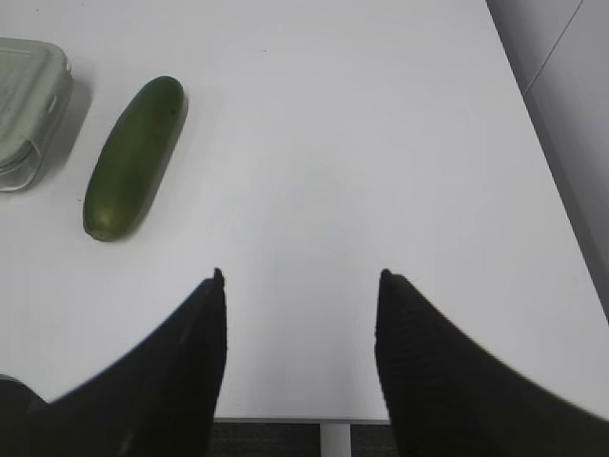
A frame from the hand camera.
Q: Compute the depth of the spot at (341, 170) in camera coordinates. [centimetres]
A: about 43.5cm
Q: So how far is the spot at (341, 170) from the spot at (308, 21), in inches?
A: about 9.0in
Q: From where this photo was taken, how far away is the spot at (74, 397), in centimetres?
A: about 7.0cm
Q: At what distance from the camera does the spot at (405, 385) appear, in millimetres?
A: about 97mm
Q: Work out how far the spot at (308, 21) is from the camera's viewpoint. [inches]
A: about 22.0in
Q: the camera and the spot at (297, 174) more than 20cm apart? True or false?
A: true
